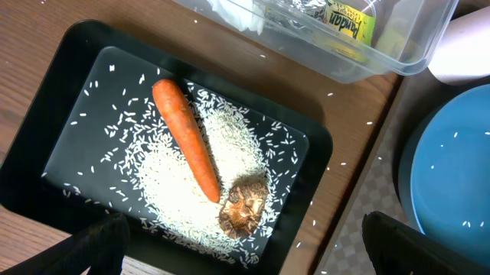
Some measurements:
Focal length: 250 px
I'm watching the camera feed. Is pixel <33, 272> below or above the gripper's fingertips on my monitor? below
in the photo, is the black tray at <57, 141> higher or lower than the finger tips higher
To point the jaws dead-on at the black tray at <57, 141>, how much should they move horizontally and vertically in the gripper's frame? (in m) left 0.197 m, down 0.044 m
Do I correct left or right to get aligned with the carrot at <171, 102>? left
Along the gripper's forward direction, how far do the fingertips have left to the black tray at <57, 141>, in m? around 0.156 m
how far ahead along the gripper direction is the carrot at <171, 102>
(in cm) around 16.0 cm
